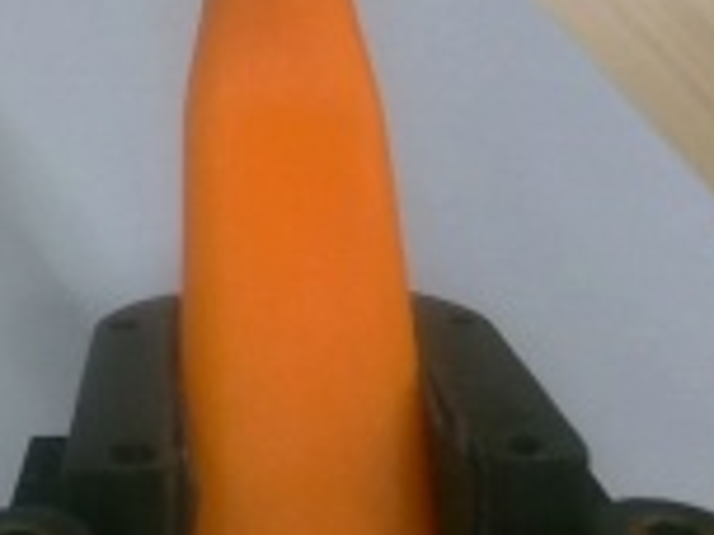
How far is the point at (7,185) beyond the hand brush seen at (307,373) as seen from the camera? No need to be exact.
103 mm
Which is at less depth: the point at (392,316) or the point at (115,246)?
The point at (392,316)
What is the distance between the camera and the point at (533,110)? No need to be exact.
249 mm
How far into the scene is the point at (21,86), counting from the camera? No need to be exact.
202 mm
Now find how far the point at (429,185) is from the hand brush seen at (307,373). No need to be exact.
144 mm
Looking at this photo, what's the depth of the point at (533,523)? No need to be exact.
76 mm
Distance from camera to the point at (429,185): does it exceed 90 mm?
Yes
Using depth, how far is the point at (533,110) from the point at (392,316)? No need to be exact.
169 mm
